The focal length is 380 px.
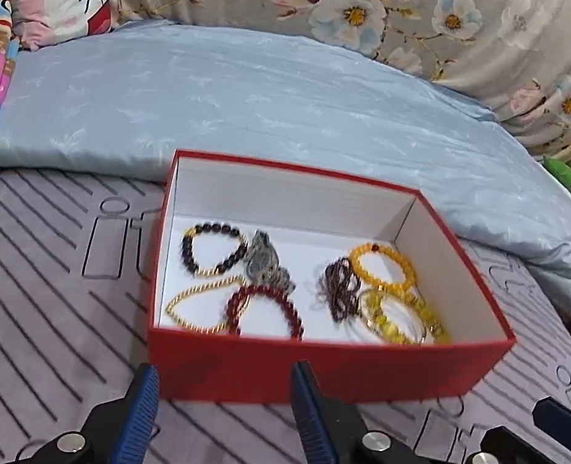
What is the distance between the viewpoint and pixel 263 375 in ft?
0.59

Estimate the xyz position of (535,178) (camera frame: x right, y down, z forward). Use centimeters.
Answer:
(63.7, -14.8, 79.9)

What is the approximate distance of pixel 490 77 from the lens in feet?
3.38

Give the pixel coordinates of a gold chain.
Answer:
(195, 303)

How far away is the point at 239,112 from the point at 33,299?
0.35 metres

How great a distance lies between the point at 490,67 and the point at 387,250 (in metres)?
1.03

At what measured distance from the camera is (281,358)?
0.17 meters

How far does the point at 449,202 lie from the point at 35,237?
0.43 metres

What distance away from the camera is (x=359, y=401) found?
0.22 metres

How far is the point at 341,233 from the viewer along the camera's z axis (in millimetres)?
364

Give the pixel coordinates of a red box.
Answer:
[321,364]

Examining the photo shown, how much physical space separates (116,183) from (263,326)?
0.678 feet

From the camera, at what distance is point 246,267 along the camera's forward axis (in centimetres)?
29.1

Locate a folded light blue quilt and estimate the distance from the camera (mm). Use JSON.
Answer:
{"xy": [253, 107], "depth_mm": 504}

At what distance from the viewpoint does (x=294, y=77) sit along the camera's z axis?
28.96 inches

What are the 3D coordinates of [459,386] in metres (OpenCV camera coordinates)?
(0.127, 0.104, 0.231)

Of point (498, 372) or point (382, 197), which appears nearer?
point (498, 372)

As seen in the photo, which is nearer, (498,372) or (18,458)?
(18,458)

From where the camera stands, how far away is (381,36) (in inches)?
40.34

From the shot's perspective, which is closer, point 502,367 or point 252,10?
point 502,367
